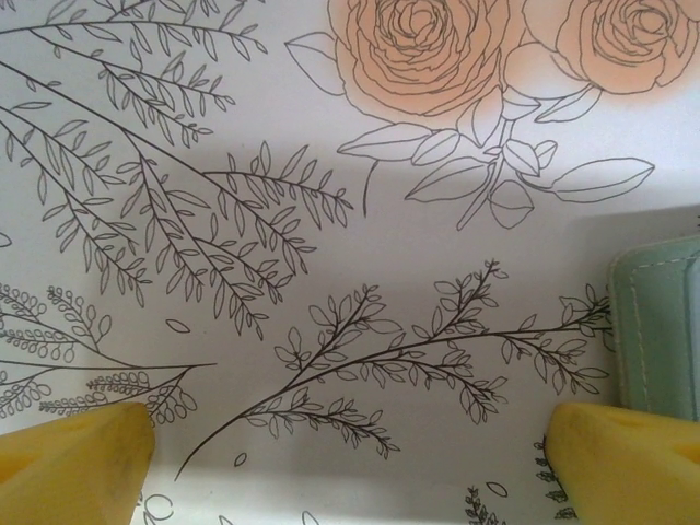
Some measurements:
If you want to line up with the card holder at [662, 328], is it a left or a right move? My answer: right.
